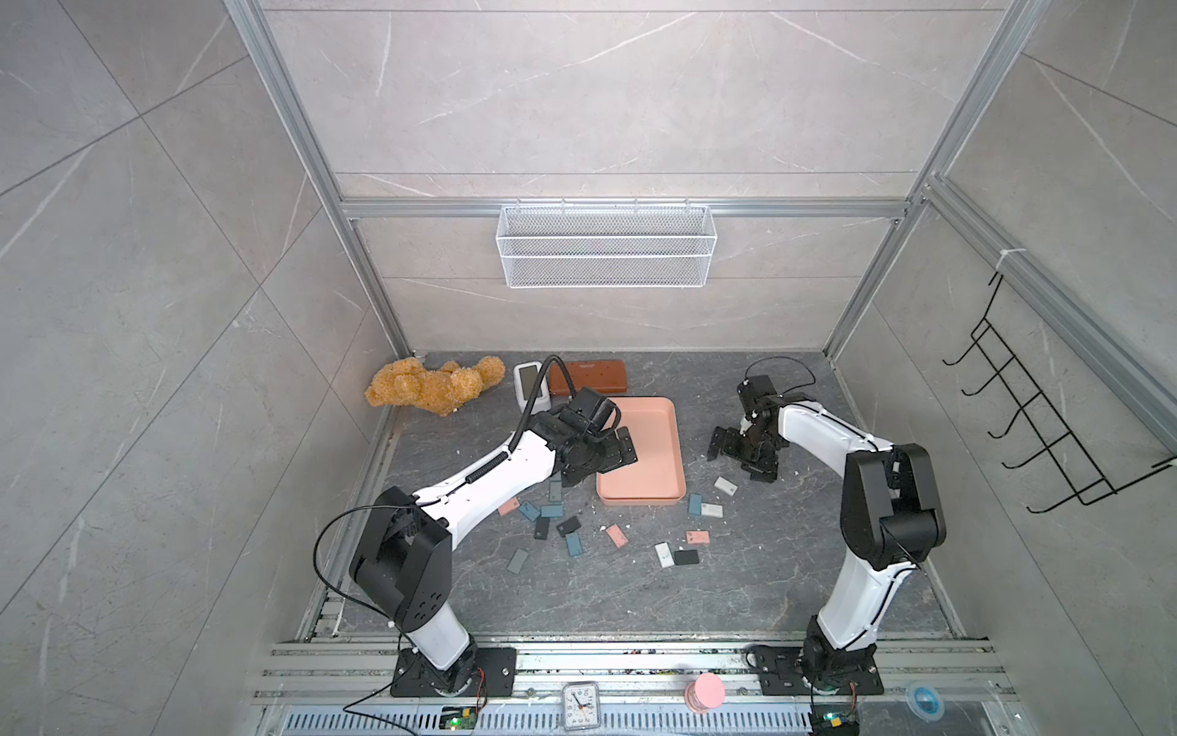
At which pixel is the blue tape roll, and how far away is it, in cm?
(924, 701), 73.4 cm
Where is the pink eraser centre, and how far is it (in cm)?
(617, 536), 89.9 cm
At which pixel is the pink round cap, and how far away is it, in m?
(707, 691), 0.655 m
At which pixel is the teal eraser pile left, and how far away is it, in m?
(527, 509), 0.933 m
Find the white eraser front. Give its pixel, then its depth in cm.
(662, 551), 88.1 cm
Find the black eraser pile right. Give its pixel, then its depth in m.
(569, 525), 0.921 m
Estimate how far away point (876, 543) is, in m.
0.506
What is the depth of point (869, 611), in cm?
59.0
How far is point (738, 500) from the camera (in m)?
0.959
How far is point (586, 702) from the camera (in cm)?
71.2
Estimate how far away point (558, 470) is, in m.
0.619
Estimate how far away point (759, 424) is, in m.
0.747
